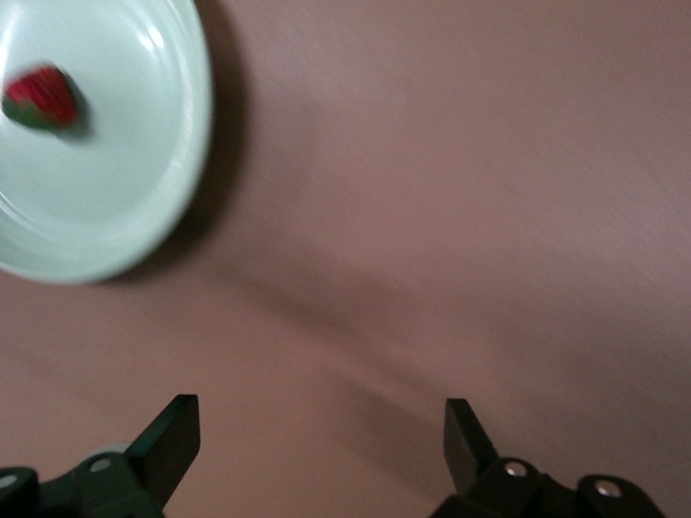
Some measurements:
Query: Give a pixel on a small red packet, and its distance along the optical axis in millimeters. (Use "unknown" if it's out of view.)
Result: unknown
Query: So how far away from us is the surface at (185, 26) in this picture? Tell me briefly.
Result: 196 millimetres or so.
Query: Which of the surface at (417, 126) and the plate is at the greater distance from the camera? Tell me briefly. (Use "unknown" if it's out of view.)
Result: the plate
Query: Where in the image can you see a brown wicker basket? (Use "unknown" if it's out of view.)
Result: unknown
